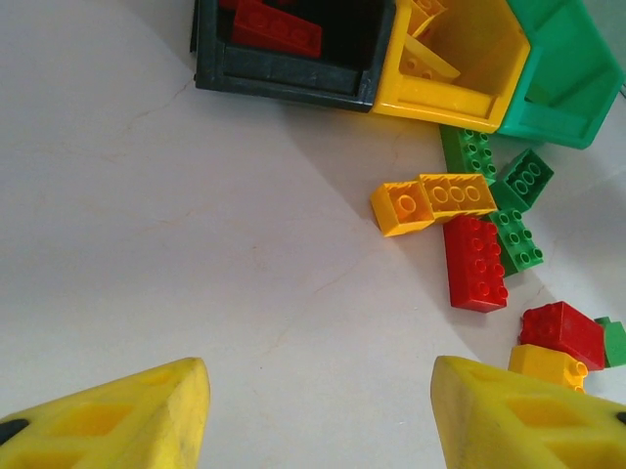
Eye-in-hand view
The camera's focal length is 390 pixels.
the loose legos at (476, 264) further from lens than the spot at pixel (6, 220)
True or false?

true

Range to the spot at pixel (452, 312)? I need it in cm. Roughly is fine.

~26 cm

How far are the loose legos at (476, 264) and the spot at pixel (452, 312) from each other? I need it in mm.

~37 mm

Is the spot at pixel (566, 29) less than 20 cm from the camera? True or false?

false

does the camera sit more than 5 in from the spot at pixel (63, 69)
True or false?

true

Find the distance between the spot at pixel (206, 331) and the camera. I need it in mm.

~198 mm

